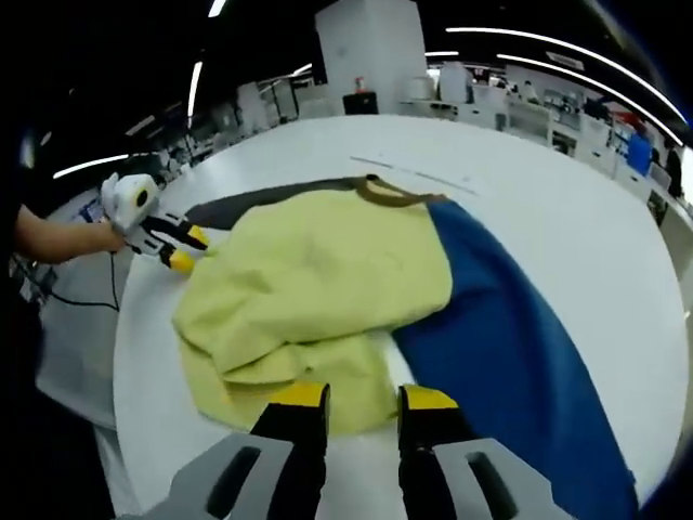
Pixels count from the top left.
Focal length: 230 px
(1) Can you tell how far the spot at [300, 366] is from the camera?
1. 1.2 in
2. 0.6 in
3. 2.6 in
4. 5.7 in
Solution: 4. 5.7 in
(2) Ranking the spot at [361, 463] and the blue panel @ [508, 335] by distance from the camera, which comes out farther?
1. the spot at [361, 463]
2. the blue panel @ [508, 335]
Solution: 2. the blue panel @ [508, 335]
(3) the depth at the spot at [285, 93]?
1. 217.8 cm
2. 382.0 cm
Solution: 2. 382.0 cm
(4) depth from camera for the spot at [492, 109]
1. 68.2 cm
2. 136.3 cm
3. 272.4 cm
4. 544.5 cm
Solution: 2. 136.3 cm
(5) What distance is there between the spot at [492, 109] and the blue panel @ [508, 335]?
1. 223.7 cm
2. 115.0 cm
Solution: 1. 223.7 cm
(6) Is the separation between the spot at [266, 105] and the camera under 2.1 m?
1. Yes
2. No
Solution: 2. No
